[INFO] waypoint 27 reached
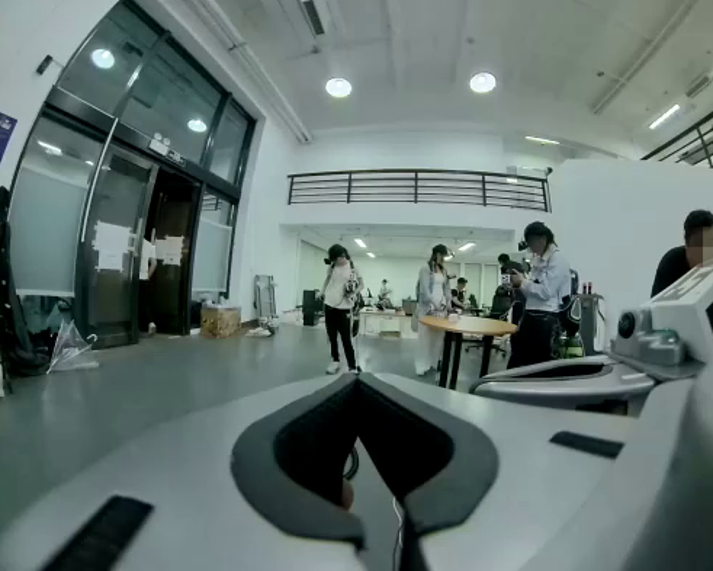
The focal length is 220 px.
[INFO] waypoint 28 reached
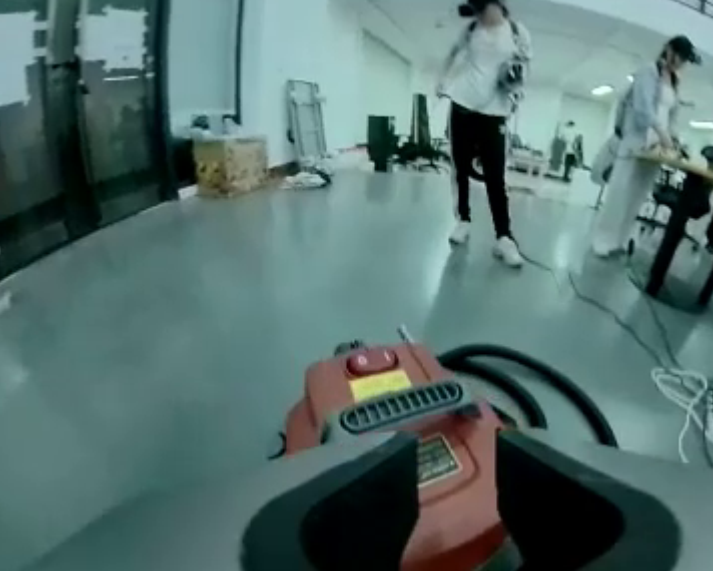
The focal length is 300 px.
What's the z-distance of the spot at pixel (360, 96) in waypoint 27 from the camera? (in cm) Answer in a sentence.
In camera coordinates, the spot at pixel (360, 96) in waypoint 27 has a depth of 402 centimeters.

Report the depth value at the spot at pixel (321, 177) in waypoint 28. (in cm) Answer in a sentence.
The range from the camera to the spot at pixel (321, 177) in waypoint 28 is 318 centimeters.

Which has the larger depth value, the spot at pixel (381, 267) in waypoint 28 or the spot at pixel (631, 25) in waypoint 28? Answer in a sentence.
Checking the spot at pixel (381, 267) in waypoint 28 against the spot at pixel (631, 25) in waypoint 28, the farther from the camera turns out to be the spot at pixel (631, 25) in waypoint 28.

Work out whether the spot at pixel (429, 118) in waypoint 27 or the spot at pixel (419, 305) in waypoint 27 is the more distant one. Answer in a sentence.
Of the pair the spot at pixel (429, 118) in waypoint 27 and the spot at pixel (419, 305) in waypoint 27, the one farther out is the spot at pixel (429, 118) in waypoint 27.

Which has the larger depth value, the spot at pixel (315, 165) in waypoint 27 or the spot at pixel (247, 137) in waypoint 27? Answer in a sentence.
Comparing the spot at pixel (315, 165) in waypoint 27 with the spot at pixel (247, 137) in waypoint 27, the object at greater depth is the spot at pixel (315, 165) in waypoint 27.

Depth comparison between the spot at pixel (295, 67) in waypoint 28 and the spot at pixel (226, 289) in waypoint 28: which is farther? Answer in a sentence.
Of the spot at pixel (295, 67) in waypoint 28 and the spot at pixel (226, 289) in waypoint 28, the more distant from the viewpoint is the spot at pixel (295, 67) in waypoint 28.

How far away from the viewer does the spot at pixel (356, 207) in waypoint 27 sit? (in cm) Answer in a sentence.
From where the picture was taken, the spot at pixel (356, 207) in waypoint 27 is about 462 centimeters away.

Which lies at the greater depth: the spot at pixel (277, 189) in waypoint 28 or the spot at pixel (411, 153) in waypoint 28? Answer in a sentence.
Looking at the spot at pixel (277, 189) in waypoint 28 and the spot at pixel (411, 153) in waypoint 28, the one further back is the spot at pixel (411, 153) in waypoint 28.

